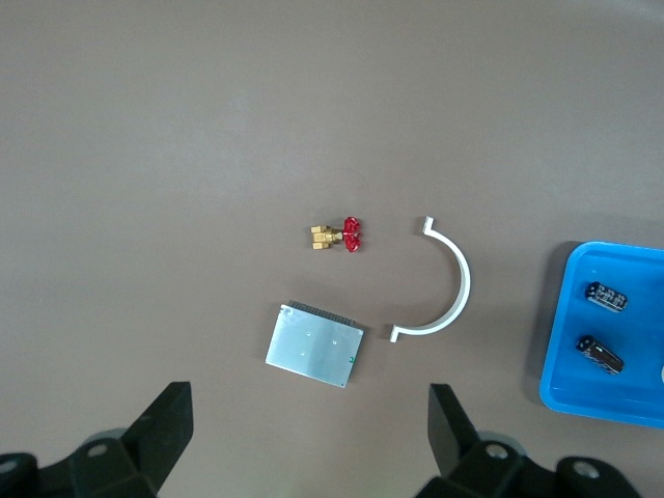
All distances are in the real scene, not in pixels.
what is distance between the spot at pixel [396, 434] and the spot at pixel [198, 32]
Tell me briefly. Roughly 70.3 cm in a straight line.
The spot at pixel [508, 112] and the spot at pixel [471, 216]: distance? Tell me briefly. Around 15.8 cm, point to point.
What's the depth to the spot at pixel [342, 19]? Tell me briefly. Roughly 58.2 cm from the viewpoint.
